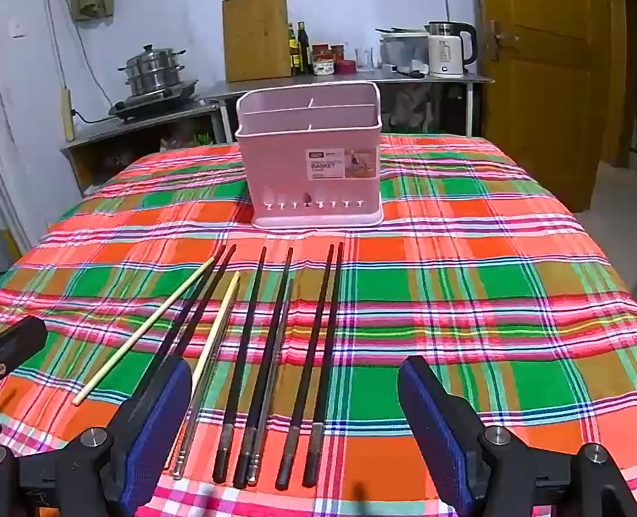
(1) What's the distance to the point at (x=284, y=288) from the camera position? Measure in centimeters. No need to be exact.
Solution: 32
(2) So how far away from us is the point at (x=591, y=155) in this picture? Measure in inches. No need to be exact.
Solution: 63
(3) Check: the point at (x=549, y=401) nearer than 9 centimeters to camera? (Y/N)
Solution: N.
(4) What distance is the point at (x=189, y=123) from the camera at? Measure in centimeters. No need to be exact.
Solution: 138
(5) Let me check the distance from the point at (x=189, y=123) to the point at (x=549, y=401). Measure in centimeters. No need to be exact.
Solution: 151
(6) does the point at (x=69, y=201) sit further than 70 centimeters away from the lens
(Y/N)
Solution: Y.
